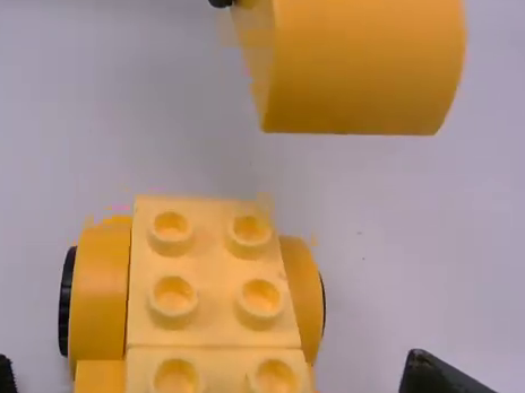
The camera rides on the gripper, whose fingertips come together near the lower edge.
The gripper, to aim squarely at the black wheel at 65,289, must move in the image up.
The side offset from the fingertips to the black wheel at 65,289 works out to 3.1 cm left.
The axial distance from the jaws to the black wheel at 65,289 is 1.0 cm.
